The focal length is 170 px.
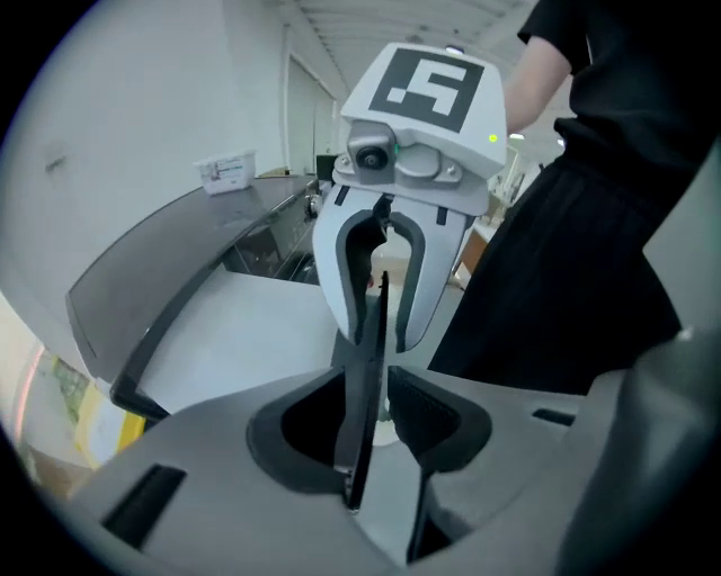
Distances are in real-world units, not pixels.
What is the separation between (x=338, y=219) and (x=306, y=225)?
11.67 inches

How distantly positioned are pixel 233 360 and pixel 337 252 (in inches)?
5.20

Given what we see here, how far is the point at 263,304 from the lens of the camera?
0.169 metres

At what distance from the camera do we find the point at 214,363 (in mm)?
115

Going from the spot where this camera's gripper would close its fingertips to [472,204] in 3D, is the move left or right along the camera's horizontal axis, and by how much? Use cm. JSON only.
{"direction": "right", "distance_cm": 7.2}

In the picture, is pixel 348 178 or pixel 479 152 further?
pixel 348 178

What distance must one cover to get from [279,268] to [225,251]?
11.8 cm

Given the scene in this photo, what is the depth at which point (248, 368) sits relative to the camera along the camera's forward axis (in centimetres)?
12.1

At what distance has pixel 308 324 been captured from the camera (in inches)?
6.25

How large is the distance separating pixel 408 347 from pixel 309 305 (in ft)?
0.356

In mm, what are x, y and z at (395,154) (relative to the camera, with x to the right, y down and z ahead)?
(23, -90, 98)

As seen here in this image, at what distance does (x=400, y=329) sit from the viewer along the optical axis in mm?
119

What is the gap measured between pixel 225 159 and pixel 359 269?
43.9 centimetres

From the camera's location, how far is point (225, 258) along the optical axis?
18.4 centimetres

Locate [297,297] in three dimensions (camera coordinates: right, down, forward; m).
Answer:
(-0.071, 0.014, 0.180)

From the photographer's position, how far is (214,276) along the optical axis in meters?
0.187

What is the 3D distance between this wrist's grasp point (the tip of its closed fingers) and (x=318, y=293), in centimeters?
10.6

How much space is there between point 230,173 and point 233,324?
38.6cm

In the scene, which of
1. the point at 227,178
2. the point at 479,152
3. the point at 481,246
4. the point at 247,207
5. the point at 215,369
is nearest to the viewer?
the point at 479,152

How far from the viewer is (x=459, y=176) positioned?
0.322ft

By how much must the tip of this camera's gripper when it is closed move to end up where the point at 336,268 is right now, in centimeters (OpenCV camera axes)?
(-2.7, -6.6, 1.3)

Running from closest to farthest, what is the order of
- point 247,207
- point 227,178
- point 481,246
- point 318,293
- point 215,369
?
point 215,369 < point 318,293 < point 247,207 < point 227,178 < point 481,246

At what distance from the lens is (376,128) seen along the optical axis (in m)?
0.088

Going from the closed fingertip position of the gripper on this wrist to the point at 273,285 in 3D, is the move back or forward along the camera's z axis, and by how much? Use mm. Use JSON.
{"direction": "forward", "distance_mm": 80}

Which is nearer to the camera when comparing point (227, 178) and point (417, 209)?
point (417, 209)

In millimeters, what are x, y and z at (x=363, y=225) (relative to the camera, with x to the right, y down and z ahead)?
(1, -44, 122)

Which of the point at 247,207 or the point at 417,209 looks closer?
the point at 417,209
